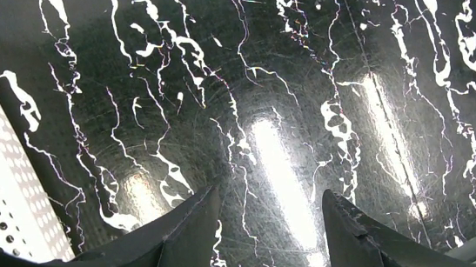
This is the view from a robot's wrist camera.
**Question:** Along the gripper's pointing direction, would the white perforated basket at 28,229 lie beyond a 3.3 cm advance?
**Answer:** No

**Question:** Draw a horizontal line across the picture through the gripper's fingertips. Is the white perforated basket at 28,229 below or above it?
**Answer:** Below

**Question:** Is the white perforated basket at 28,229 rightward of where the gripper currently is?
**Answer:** No

